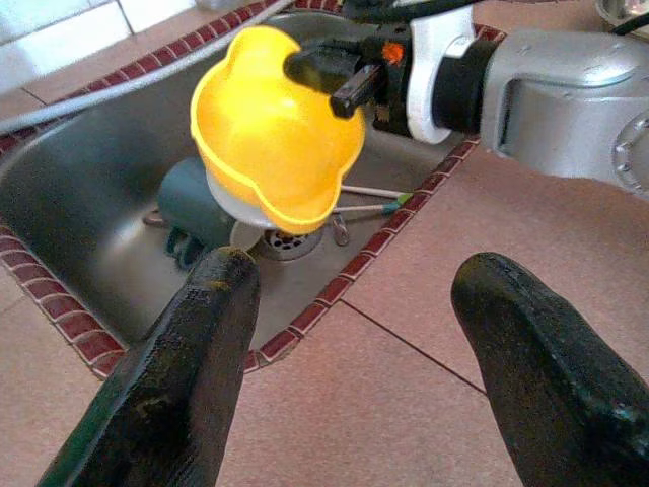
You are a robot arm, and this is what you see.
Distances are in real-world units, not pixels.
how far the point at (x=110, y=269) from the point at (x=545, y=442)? 16.4 inches.
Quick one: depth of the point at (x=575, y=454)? 2.3 inches.
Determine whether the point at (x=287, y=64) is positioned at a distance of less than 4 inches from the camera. No.
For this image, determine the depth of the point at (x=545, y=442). 2.6 inches.
